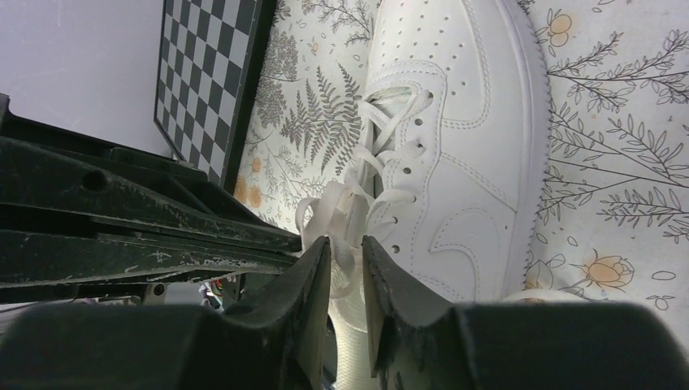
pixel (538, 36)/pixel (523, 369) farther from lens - pixel (538, 36)
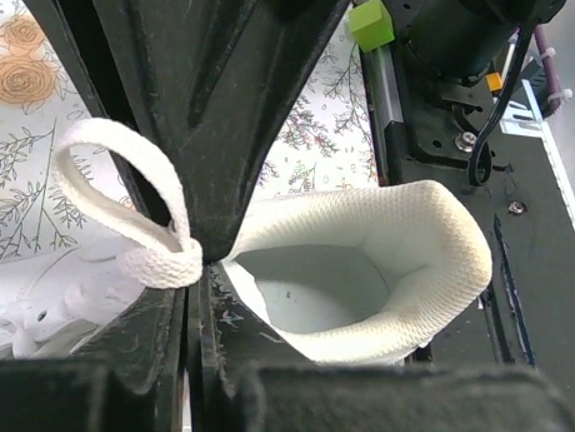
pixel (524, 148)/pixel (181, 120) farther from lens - pixel (524, 148)
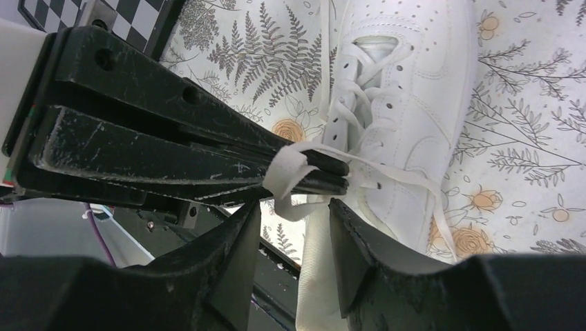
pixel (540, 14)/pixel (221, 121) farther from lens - pixel (540, 14)
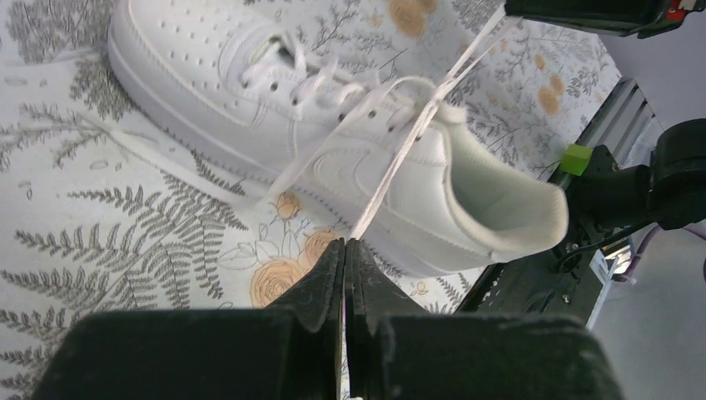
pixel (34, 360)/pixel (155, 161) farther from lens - pixel (155, 161)
